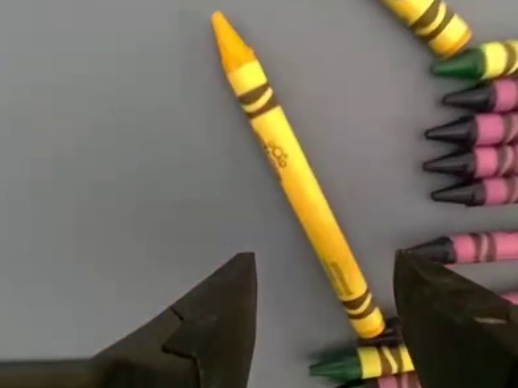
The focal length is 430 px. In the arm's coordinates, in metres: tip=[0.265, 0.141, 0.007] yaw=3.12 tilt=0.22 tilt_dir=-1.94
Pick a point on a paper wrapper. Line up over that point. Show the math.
Paper wrapper: at (293, 186)
Spot straight below the gripper: (323, 270)
Gap right in the image ≈ -0.008 m
Gap up in the image ≈ 0.023 m
Image right, in the arm's axes = (cos(yaw), sin(yaw)) = (cos(3.12), sin(3.12)) = (-1.000, 0.022)
Image up, in the arm's axes = (-sin(yaw), cos(yaw)) = (-0.022, -1.000)
Move = gap right × image right + gap up × image up = -0.008 × (-1.000, 0.022) + 0.023 × (-0.022, -1.000) = (0.007, -0.023) m
New position = tip + move = (0.265, 0.141) + (0.007, -0.023) = (0.272, 0.118) m
Length of the move = √(0.007² + (-0.023)²) = 0.024 m
Lined up already (within 0.02 m)? 0.024 ≥ 0.02, so no
